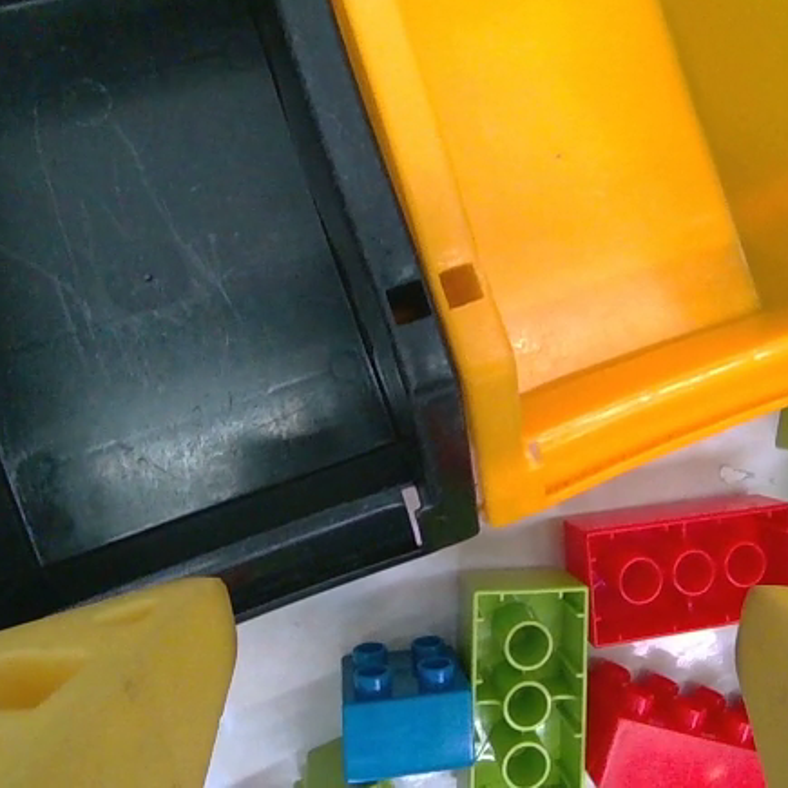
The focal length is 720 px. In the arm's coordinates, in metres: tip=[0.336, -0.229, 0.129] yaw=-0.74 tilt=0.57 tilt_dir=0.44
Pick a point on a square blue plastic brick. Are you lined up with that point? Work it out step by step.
Square blue plastic brick: pixel (406, 698)
Spot straight below the gripper: (412, 530)
Offset right in the image ≈ 0.001 m
Offset up in the image ≈ -0.043 m
Image right, in the arm's axes = (cos(yaw), sin(yaw)) = (cos(-0.74), sin(-0.74)) = (0.738, -0.674)
Image up, in the arm's axes = (-sin(yaw), cos(yaw)) = (0.674, 0.738)
Move = offset right · image right + offset up · image up = 0.001 · (0.738, -0.674) + (-0.043) · (0.674, 0.738) = (-0.028, -0.032) m
New position = tip + move = (0.336, -0.229) + (-0.028, -0.032) = (0.308, -0.261) m
Length of the move = √((-0.028)² + (-0.032)²) = 0.043 m
Lined up (within 0.02 m)? 0.043 ≥ 0.02, so no
